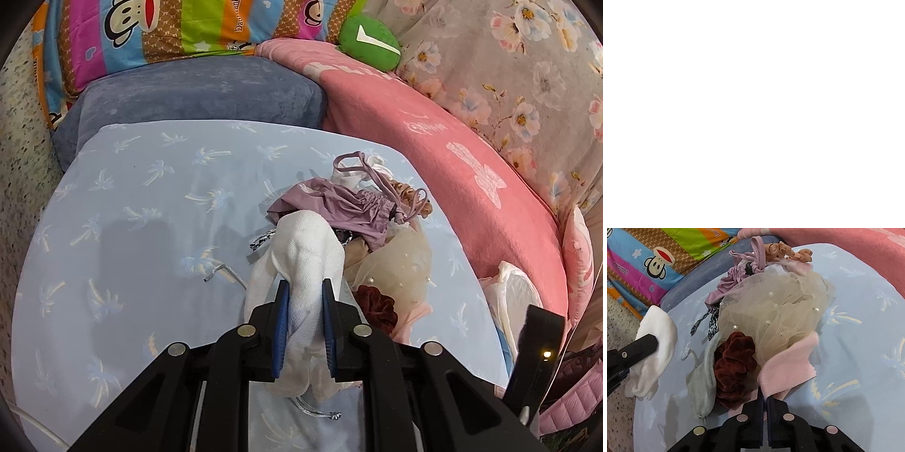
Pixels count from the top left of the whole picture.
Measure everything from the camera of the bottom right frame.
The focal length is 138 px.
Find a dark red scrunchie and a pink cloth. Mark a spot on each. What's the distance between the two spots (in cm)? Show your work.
Dark red scrunchie: pixel (733, 368), depth: about 10.8 cm
Pink cloth: pixel (789, 368), depth: about 11.5 cm
Difference in the image plane: about 4.6 cm
Depth difference = 11.5 - 10.8 = 0.7 cm
Total distance = sqrt(difference in the image plane^2 + depth difference^2) = sqrt(4.6^2 + 0.7^2) = 4.7 cm
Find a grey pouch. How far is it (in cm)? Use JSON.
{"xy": [702, 383], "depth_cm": 12.5}
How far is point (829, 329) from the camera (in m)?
0.145
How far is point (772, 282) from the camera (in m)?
0.124
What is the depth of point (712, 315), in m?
0.167
